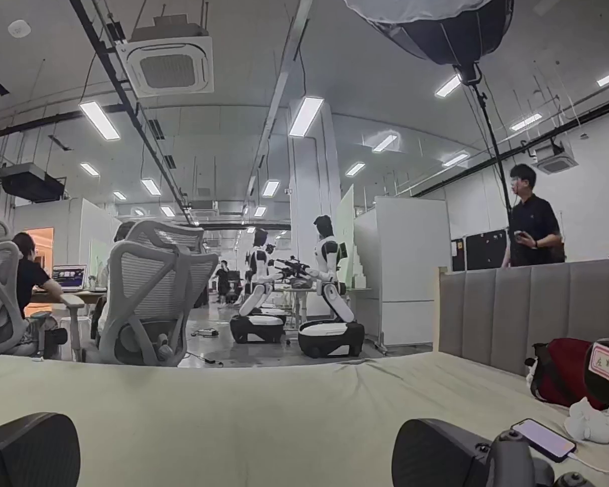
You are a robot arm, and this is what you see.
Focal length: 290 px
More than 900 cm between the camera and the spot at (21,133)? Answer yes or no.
No
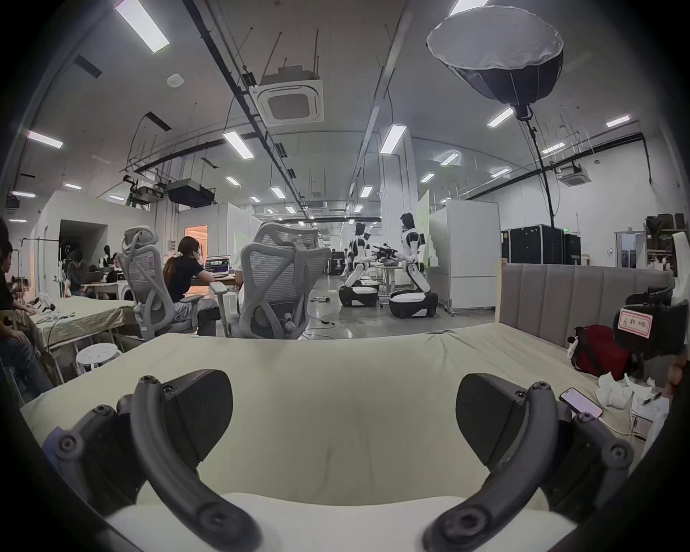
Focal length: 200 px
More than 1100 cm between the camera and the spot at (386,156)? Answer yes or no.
No
